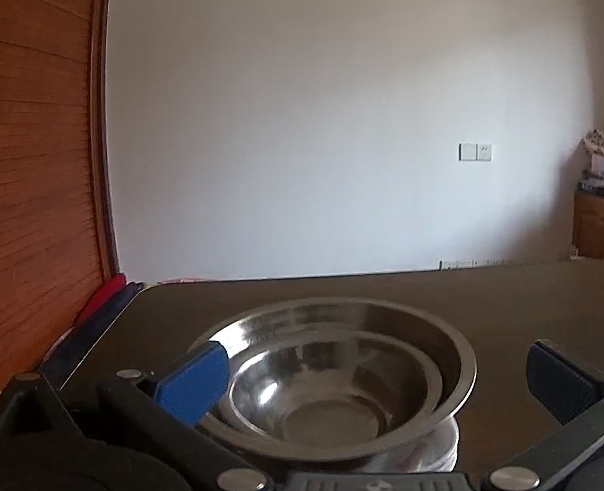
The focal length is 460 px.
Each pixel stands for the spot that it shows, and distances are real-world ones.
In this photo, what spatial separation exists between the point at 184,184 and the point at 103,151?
0.93 meters

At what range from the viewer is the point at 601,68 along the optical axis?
73.30 inches

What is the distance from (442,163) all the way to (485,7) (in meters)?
0.81

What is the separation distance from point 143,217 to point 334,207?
3.203ft

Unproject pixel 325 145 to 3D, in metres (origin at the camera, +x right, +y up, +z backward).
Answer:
(0.105, 0.461, -2.125)

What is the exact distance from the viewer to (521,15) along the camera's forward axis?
73.41 inches

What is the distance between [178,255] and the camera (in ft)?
7.62

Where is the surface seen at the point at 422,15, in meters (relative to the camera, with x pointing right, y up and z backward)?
(0.527, 1.080, -1.930)

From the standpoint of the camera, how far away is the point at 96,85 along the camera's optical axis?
4.033 ft

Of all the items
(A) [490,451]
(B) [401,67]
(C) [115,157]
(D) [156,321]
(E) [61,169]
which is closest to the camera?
(A) [490,451]

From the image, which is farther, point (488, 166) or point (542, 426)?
point (488, 166)

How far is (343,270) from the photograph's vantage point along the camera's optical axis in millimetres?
2257

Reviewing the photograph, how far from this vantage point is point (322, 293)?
546mm

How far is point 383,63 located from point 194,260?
4.342 feet

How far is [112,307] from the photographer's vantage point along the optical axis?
1.21m

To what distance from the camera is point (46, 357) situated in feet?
3.30

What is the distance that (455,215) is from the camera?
2138 millimetres

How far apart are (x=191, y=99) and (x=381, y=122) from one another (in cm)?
92.1

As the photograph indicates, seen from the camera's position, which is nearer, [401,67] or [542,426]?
[542,426]

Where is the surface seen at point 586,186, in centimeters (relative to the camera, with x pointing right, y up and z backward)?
(136.3, 28.8, -193.6)

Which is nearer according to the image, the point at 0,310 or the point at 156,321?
the point at 156,321

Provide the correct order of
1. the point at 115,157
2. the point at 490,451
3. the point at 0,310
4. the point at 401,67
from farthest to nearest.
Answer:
the point at 115,157 → the point at 401,67 → the point at 0,310 → the point at 490,451

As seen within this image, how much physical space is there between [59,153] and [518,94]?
1941 millimetres
